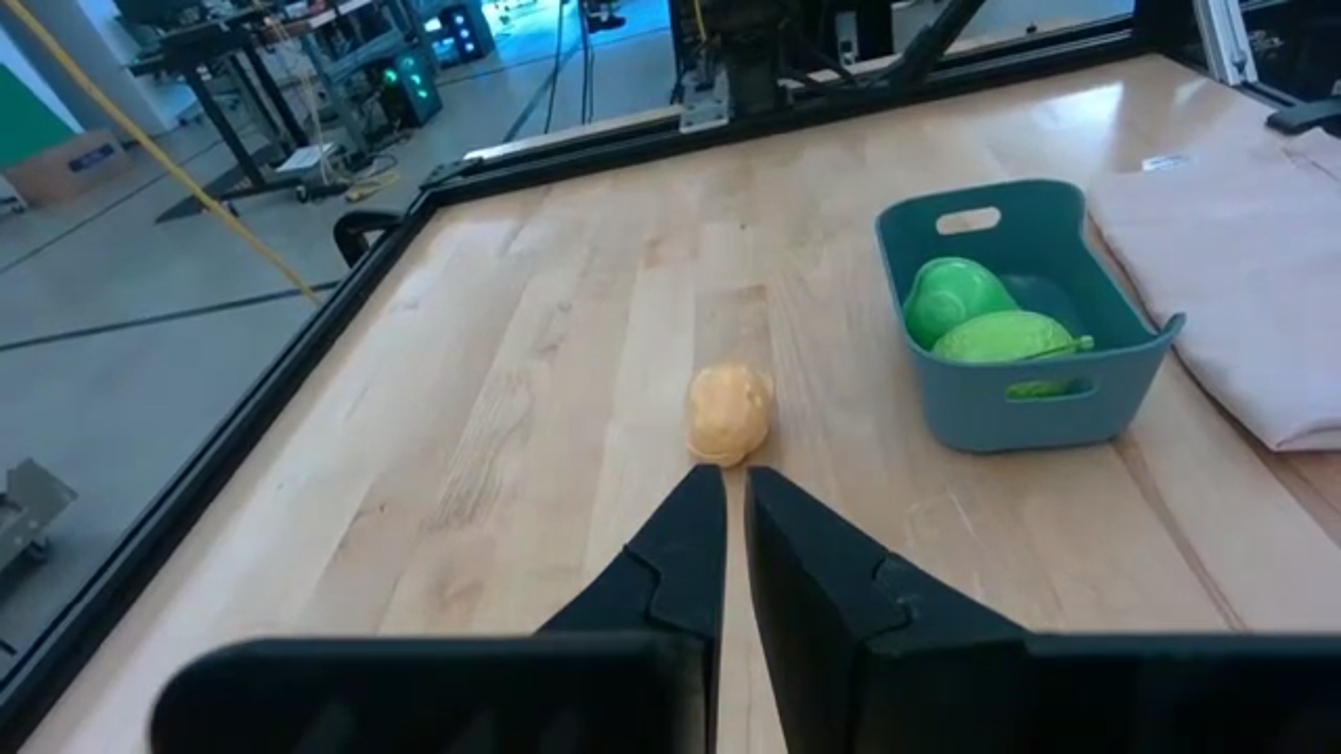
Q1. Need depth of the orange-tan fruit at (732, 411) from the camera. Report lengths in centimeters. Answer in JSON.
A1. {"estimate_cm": 31.6}

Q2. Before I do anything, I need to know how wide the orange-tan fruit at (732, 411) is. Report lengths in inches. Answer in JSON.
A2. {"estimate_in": 1.7}

